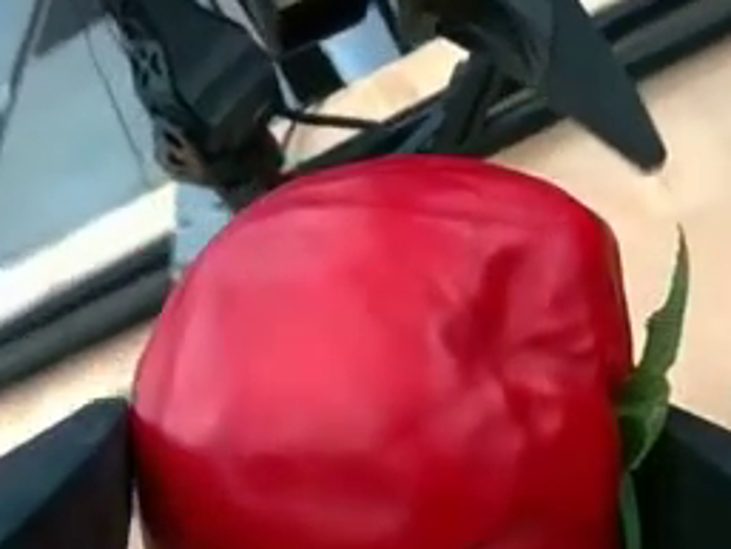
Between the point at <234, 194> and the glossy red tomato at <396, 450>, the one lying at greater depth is the point at <234, 194>.
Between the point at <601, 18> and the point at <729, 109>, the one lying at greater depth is the point at <601, 18>.
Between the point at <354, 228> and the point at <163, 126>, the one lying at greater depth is the point at <163, 126>.
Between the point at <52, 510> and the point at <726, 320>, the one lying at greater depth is the point at <726, 320>.
